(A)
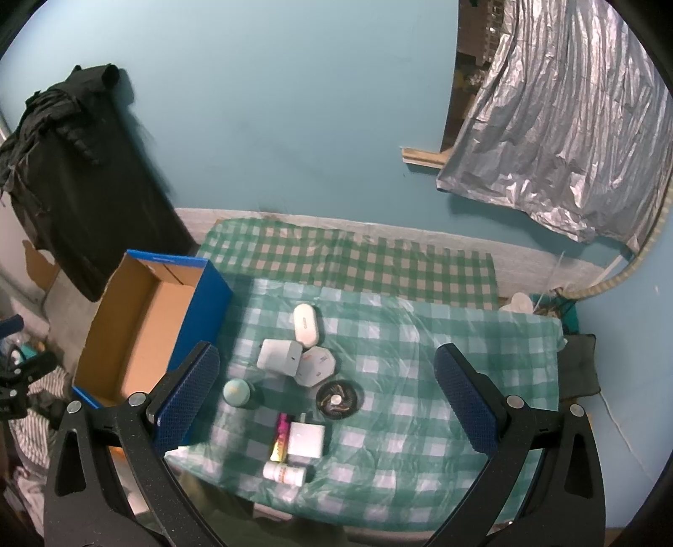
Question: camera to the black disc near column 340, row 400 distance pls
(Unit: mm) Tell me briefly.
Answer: Depth: 331 mm.

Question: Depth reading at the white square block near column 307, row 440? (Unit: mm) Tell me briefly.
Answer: I'd estimate 302 mm.

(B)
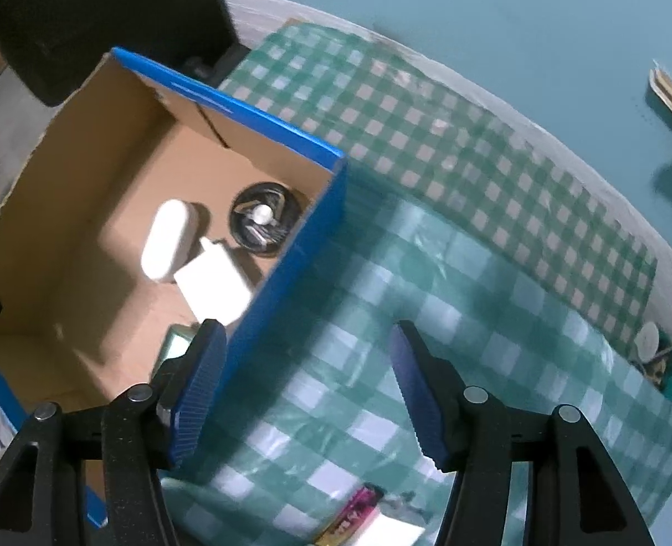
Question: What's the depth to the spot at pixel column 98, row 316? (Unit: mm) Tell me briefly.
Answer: It's about 273 mm away.

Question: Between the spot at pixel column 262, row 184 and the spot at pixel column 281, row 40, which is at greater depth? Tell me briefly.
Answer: The spot at pixel column 281, row 40.

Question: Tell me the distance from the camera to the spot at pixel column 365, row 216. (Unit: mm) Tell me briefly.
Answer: I'd estimate 285 mm.

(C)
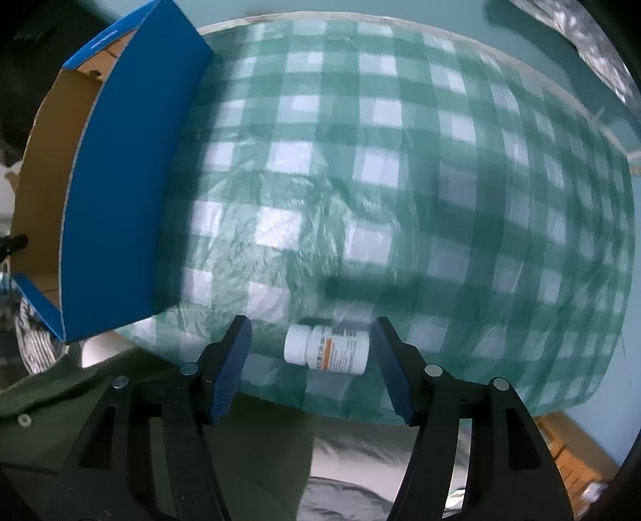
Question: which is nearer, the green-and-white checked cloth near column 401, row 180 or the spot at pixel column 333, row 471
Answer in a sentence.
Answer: The green-and-white checked cloth near column 401, row 180 is in front.

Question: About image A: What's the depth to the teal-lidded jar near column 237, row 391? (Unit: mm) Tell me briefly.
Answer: Estimated at 311 mm.

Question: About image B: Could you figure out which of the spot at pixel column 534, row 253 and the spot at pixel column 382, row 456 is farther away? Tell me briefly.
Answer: The spot at pixel column 534, row 253.

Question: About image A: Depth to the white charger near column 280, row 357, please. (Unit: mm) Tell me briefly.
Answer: The depth is 353 mm.

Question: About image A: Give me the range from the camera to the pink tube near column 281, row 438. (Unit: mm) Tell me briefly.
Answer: 318 mm.

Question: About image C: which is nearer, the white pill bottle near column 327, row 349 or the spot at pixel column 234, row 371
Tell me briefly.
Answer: The spot at pixel column 234, row 371, I think.

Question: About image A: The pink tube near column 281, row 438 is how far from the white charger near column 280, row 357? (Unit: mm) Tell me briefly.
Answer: roughly 125 mm

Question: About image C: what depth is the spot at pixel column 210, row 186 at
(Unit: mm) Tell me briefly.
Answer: About 198 mm from the camera.

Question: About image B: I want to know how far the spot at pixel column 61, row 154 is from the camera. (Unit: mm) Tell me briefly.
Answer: It's 207 mm away.

